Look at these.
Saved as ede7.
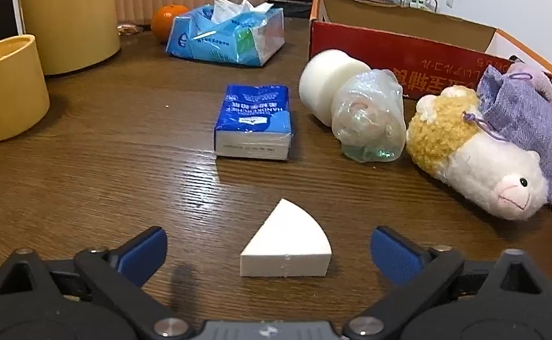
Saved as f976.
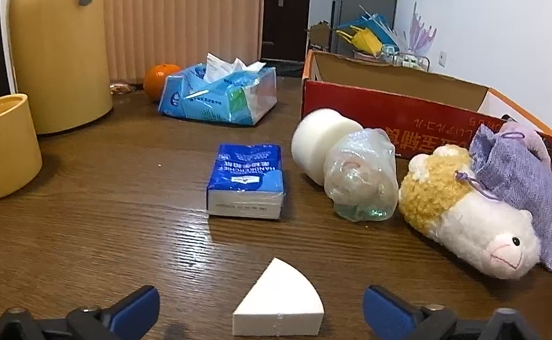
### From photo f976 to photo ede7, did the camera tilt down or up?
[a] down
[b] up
[a]

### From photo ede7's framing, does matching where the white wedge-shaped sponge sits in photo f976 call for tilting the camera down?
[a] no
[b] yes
[a]

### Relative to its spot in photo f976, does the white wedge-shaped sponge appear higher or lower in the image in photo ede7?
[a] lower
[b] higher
[b]

